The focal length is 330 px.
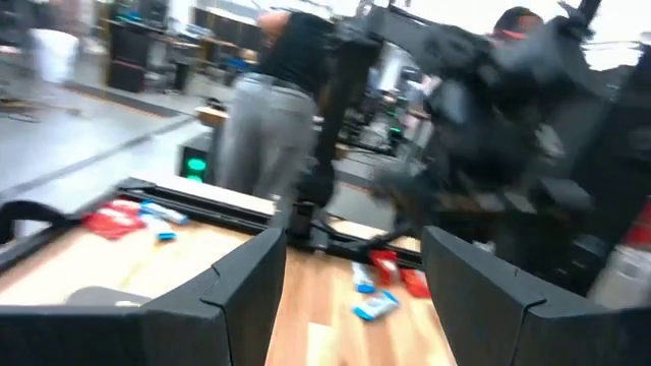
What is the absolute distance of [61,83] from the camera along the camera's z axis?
437.8 cm

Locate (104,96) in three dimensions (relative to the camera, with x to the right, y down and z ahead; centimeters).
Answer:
(-310.9, -124.8, 454.2)

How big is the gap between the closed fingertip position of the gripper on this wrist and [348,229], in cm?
70.5

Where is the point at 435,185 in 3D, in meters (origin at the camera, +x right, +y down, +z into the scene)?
(0.097, 0.000, 0.295)

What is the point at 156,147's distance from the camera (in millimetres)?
3401

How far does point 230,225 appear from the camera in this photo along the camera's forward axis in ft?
2.222

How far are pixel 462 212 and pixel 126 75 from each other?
5.776m

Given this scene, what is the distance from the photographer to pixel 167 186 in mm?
741

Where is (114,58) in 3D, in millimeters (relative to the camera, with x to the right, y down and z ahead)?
(-3095, -1848, 4736)

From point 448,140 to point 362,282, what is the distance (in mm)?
396

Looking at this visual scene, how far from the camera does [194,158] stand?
85.10 inches

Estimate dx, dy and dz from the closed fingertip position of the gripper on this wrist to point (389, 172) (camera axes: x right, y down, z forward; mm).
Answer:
(45, -31, 188)

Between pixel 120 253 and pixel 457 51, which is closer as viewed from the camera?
pixel 457 51

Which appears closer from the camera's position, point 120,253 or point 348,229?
point 120,253

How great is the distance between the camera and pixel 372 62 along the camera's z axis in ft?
1.850

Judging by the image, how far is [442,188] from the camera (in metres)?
0.296

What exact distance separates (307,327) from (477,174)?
0.337 meters

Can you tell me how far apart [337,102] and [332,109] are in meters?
0.016

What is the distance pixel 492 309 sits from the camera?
2.71 inches

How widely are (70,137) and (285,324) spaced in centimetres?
352.8

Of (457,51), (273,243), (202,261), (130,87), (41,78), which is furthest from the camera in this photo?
(130,87)

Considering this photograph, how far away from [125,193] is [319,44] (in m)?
0.857

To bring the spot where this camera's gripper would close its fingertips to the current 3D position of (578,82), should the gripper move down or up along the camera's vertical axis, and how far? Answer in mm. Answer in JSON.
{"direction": "up", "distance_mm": 100}

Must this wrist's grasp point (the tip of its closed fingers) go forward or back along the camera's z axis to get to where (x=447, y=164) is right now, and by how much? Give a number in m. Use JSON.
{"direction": "forward", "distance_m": 0.185}

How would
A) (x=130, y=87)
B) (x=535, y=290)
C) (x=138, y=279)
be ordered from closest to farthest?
(x=535, y=290) → (x=138, y=279) → (x=130, y=87)

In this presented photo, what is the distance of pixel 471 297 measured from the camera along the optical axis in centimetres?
7.7

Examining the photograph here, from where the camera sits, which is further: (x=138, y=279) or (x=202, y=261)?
(x=202, y=261)
